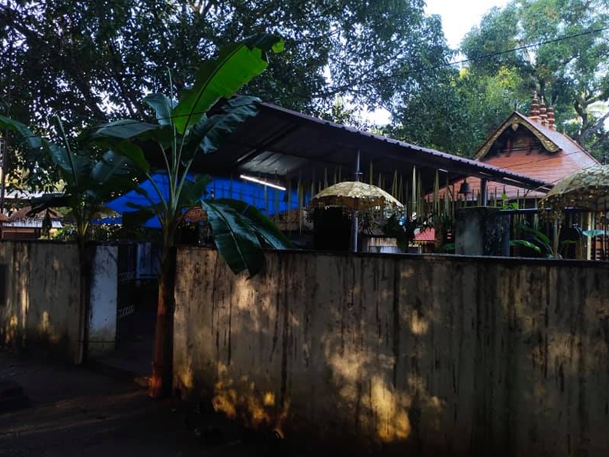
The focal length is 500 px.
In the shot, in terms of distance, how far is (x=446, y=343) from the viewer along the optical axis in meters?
3.23

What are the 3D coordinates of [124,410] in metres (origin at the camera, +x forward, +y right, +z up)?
(5.24, -1.93, -1.94)

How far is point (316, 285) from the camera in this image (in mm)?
4011

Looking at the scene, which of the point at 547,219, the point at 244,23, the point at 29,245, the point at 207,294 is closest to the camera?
the point at 207,294

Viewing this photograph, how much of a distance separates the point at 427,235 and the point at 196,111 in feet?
51.3

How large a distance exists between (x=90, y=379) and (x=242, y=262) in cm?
351

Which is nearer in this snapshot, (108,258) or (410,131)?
(108,258)

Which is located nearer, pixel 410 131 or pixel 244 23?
pixel 244 23

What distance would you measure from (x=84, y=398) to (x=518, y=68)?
26540 mm

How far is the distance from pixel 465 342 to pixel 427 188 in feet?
34.3

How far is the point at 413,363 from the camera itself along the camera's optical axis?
3.36 m

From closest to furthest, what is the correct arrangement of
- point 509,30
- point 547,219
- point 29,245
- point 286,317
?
1. point 286,317
2. point 547,219
3. point 29,245
4. point 509,30

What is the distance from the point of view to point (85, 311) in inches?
280

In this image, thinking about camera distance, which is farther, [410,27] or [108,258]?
[410,27]

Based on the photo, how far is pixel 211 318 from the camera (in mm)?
4967

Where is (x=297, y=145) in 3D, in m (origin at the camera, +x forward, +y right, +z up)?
(9.20, -0.14, 1.51)

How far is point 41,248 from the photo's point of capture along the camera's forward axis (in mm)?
7888

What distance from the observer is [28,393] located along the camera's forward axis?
583 cm

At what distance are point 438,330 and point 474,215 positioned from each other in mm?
3689

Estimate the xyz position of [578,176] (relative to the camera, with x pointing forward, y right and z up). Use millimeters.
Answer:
(6091, 3256, 613)

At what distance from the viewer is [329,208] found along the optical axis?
8038 mm

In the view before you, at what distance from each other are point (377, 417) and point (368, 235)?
284 inches

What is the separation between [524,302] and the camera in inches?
116
